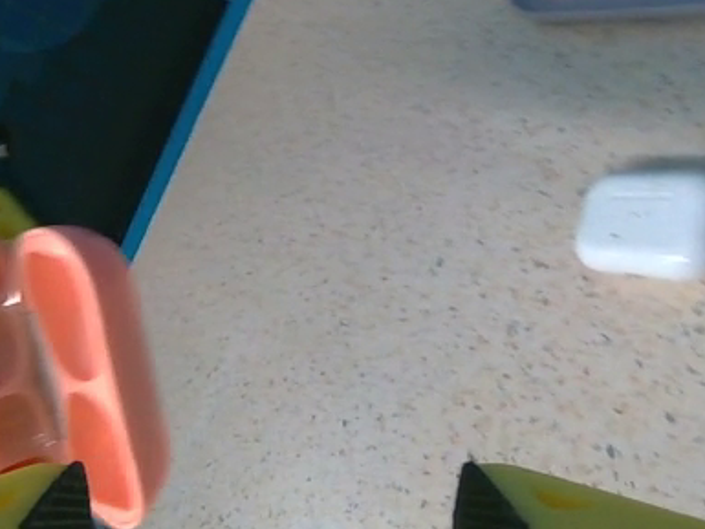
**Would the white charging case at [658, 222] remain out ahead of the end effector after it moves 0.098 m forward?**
yep

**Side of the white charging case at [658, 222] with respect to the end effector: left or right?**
right

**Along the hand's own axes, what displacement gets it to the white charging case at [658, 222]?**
0.151 m right, 0.046 m down and 0.181 m forward

